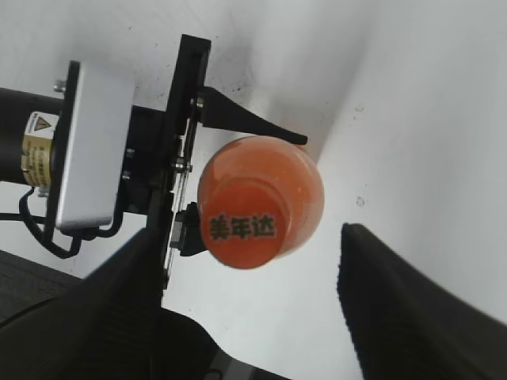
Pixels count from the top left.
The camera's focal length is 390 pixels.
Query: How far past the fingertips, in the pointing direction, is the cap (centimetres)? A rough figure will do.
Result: 1
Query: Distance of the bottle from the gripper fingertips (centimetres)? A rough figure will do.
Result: 2
